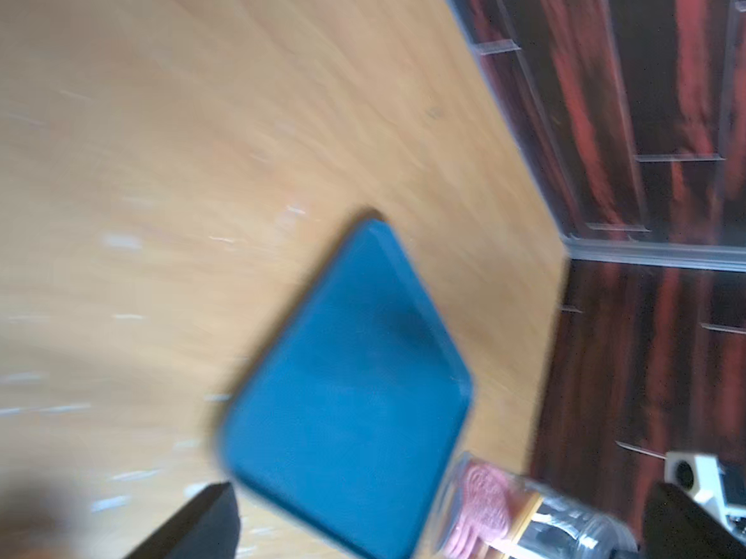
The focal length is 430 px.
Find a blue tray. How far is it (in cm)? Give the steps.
Location: (347, 413)
Endpoints: (297, 517), (431, 303)
Span in the image = √((431 − 297)² + (517 − 303)²) = 252 px
Physical span ≈ 22.9 cm
Distance from the camera = focal length × physical span / span in the image = 430 × 22.9 / 252 = 39.1 cm
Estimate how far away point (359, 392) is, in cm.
39.4
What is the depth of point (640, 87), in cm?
51.7
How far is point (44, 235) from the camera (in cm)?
19.8
